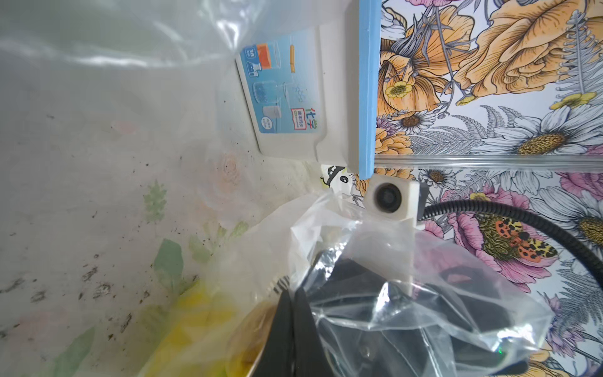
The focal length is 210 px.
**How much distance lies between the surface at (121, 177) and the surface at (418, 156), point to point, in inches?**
37 in.

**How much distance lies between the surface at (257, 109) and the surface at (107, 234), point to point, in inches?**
9 in.

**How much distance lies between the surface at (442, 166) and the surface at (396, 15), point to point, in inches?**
24 in.

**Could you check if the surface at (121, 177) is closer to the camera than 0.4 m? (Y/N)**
Y.

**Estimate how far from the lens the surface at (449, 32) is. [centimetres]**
44 cm.

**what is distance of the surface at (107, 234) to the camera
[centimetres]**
15 cm.

